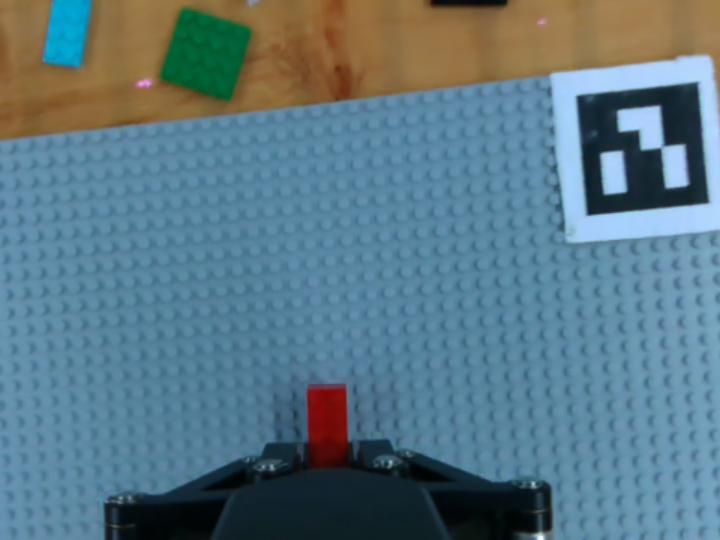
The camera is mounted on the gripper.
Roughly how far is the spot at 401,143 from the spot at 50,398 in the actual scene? 18.7 centimeters
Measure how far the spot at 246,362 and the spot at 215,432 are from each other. 3.3 centimeters
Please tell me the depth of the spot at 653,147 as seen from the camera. 28.6 centimeters
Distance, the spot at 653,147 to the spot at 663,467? 13.1 centimeters
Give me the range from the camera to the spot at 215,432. 28.7 centimeters
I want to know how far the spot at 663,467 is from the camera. 28.3 centimeters
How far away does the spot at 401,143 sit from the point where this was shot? 29.0 centimeters
